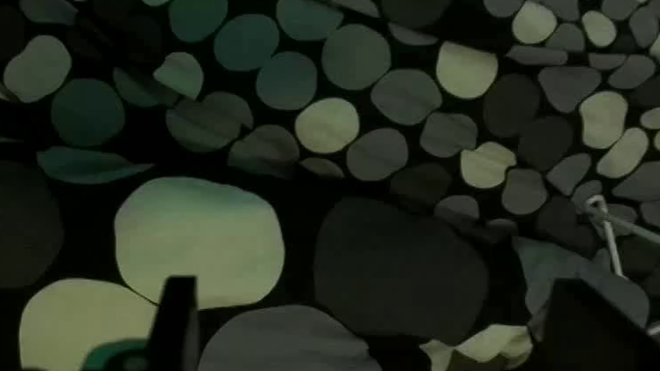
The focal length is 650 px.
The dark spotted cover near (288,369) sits 40 cm from the camera.
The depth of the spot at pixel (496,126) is 49 cm.
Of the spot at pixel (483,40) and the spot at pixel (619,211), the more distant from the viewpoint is the spot at pixel (619,211).
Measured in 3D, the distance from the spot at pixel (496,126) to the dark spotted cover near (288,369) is 23 cm.
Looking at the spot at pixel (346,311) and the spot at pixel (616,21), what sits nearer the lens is the spot at pixel (346,311).
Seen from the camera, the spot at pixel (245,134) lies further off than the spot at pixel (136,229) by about 8 cm.
